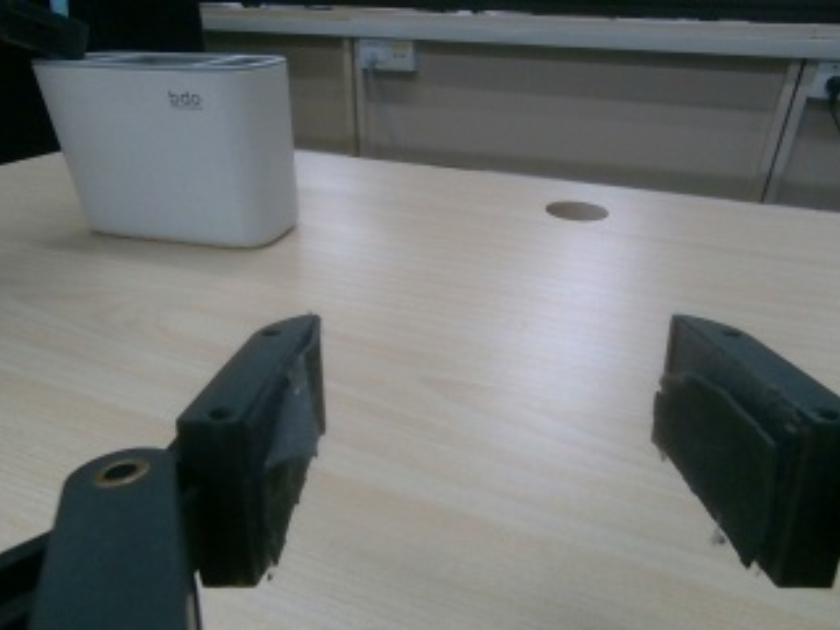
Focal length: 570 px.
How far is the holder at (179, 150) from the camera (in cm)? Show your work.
Physical size ≈ 14.8 cm
Opposite edges: (61, 148), (292, 148)
Size in the image = 292 - 61 = 231 px
Distance = focal length * physical size / size in the image = 570 * 14.8 / 231 = 36.5 cm
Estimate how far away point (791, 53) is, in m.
1.284
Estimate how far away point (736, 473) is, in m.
0.082
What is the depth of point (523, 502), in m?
0.197
